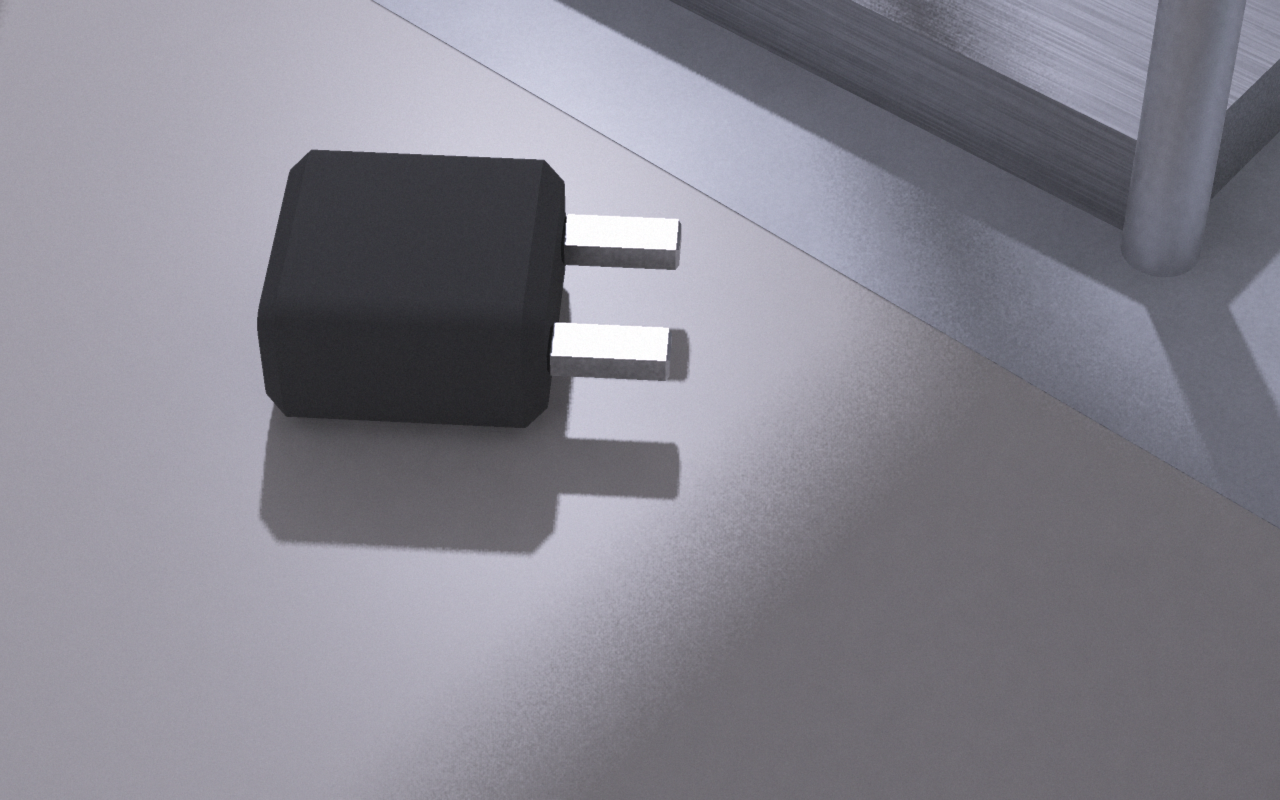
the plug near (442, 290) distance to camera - 15.7 inches
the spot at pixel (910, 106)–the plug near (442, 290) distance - 3.6 inches
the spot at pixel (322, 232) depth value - 16.1 inches
